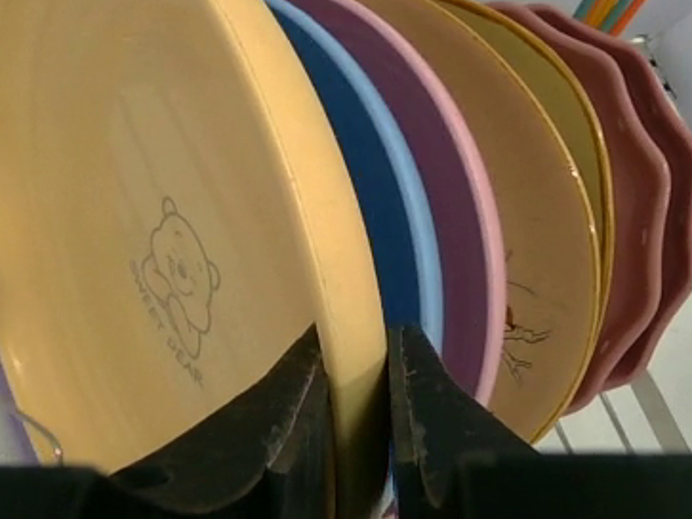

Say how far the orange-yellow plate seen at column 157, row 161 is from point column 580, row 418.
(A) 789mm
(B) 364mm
(B) 364mm
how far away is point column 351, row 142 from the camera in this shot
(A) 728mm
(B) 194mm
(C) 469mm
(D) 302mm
(B) 194mm
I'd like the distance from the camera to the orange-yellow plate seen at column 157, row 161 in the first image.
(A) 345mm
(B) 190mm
(B) 190mm
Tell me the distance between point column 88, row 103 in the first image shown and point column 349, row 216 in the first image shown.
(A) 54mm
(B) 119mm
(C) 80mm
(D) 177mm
(B) 119mm
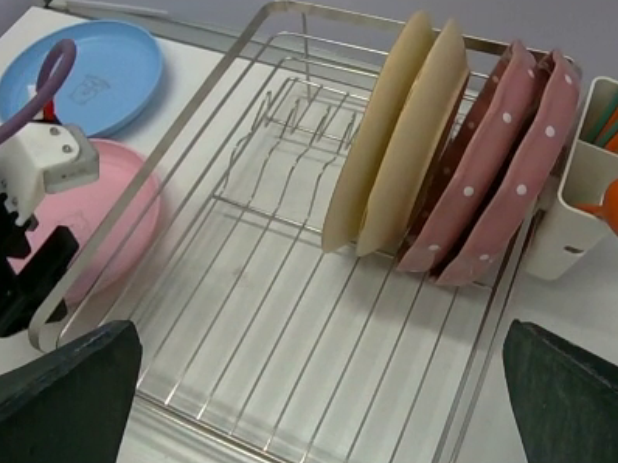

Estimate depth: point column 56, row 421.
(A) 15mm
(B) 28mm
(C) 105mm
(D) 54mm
(C) 105mm
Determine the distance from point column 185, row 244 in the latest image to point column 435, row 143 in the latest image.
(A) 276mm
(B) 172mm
(A) 276mm
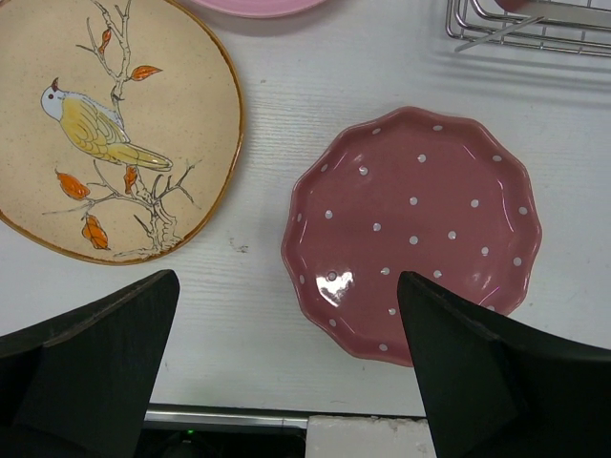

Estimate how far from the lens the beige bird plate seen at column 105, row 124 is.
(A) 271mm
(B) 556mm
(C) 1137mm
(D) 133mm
(A) 271mm
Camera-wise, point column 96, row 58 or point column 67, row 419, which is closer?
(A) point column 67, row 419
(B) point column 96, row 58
(A) point column 67, row 419
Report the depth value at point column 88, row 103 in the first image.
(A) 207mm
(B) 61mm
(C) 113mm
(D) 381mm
(A) 207mm
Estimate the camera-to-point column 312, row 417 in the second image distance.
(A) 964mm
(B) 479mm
(B) 479mm
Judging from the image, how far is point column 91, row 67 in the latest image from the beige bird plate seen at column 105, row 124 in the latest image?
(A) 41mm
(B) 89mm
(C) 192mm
(A) 41mm
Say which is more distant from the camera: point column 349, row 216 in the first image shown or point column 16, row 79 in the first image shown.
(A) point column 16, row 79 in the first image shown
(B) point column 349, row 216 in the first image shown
(A) point column 16, row 79 in the first image shown
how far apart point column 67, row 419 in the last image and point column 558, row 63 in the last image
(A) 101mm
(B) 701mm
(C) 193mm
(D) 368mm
(D) 368mm
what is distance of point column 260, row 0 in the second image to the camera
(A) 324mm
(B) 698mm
(B) 698mm
